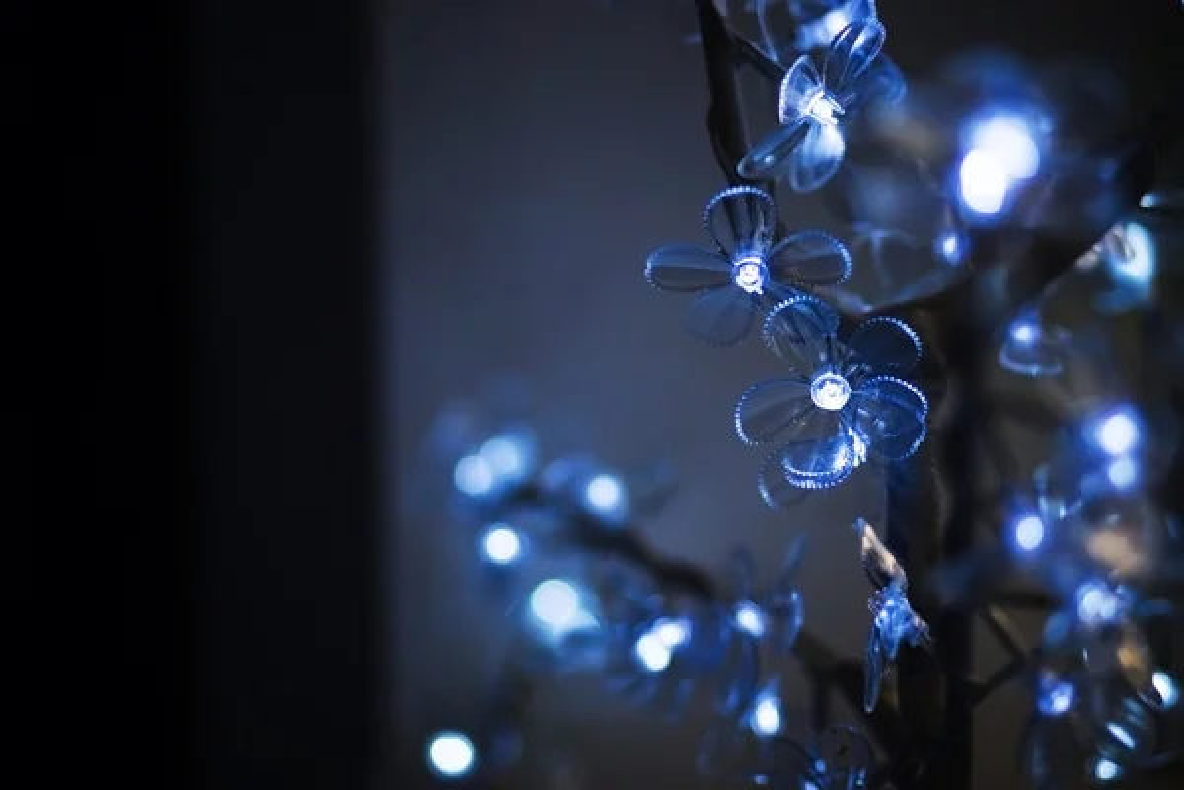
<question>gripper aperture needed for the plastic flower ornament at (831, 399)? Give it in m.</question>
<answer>Roughly 0.042 m</answer>
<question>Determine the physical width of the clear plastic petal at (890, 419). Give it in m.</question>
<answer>Roughly 0.016 m</answer>
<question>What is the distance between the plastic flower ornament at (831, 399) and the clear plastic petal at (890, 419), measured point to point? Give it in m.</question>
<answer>Roughly 0.012 m</answer>
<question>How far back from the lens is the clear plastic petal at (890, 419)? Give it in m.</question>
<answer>Roughly 0.327 m</answer>
